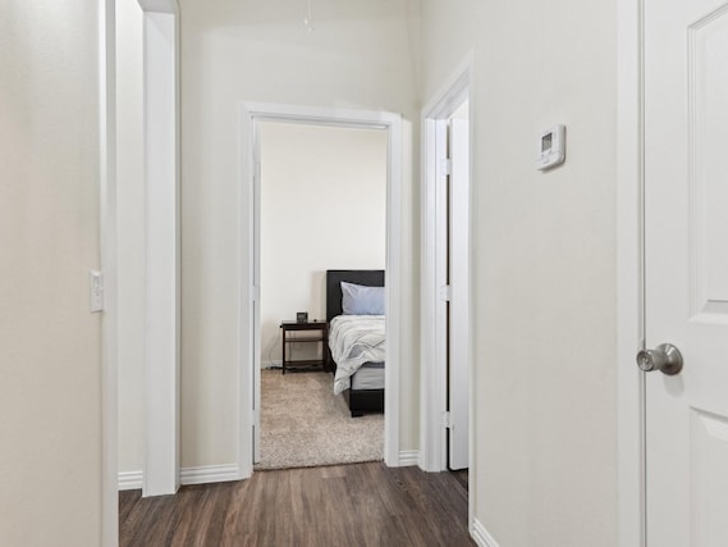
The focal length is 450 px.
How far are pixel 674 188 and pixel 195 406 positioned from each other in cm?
236

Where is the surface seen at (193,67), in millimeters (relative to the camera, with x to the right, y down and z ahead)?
(-936, -1133, 2466)

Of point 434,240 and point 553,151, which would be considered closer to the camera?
point 553,151

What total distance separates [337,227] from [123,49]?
137 inches

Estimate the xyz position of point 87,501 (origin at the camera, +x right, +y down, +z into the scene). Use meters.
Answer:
(-0.81, 0.66, 1.31)

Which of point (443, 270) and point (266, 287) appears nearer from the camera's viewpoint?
point (443, 270)

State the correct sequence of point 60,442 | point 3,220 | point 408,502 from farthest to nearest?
point 408,502, point 60,442, point 3,220

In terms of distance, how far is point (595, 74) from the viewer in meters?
1.18

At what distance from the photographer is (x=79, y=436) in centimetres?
126

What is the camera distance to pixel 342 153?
225 inches

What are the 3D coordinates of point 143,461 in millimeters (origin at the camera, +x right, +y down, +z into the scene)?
(-1145, 978, 2334)

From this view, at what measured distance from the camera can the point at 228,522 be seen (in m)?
2.07

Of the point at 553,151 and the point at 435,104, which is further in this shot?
the point at 435,104

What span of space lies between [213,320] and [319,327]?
2873 millimetres

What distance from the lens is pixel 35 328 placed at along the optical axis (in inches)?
41.0

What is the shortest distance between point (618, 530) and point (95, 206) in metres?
1.70

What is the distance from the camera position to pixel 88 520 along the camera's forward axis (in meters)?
1.32

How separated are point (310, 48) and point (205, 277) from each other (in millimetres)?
1453

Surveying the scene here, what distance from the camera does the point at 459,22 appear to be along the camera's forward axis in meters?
2.11

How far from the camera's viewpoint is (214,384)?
247cm

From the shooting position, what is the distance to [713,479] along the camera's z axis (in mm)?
883

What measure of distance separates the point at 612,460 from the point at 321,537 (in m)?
1.33

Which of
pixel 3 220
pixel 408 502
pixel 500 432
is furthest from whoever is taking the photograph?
pixel 408 502
